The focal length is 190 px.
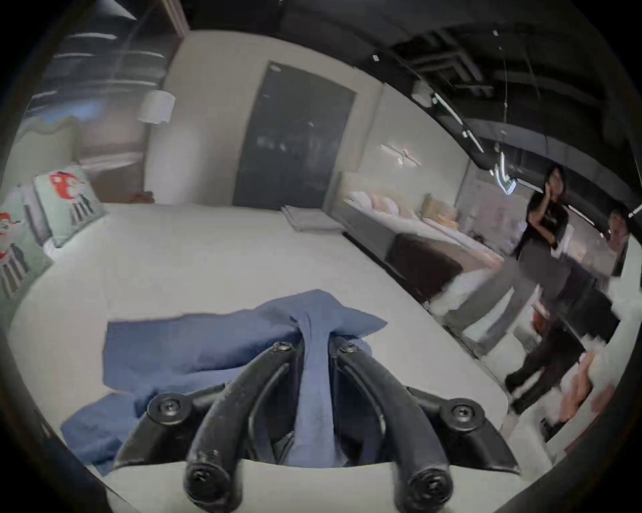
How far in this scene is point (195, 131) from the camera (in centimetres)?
174.5

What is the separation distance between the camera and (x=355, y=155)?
110.93 inches

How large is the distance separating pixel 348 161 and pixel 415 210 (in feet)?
6.955

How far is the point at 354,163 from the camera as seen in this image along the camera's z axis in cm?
288.1

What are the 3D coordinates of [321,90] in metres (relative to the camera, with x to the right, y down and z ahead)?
(-0.003, -2.431, 2.076)

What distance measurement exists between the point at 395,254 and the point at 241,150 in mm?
2324

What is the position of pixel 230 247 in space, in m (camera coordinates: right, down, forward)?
(-0.336, -0.032, 0.650)

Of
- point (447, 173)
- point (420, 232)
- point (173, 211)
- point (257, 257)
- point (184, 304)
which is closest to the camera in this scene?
point (184, 304)

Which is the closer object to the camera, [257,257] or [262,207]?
[257,257]

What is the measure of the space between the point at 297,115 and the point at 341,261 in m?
2.477

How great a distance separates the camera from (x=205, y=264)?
0.518 m

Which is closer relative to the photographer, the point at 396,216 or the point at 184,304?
the point at 184,304

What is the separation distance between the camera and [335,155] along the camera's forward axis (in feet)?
8.867

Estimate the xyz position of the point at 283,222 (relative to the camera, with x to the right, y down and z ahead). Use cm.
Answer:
(-21.7, -19.1, 105.1)

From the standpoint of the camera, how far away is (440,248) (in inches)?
64.30

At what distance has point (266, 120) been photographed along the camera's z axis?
2.074m

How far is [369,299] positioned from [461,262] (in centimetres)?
143.4

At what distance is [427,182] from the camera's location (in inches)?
145.84

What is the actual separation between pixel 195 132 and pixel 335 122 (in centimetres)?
200.6

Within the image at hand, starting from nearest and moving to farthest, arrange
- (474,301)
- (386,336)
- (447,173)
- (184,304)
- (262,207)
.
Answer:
(184,304)
(386,336)
(474,301)
(262,207)
(447,173)

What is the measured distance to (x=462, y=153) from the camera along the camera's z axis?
3721mm

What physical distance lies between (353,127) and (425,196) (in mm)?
2399

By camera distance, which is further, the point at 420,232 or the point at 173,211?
the point at 420,232
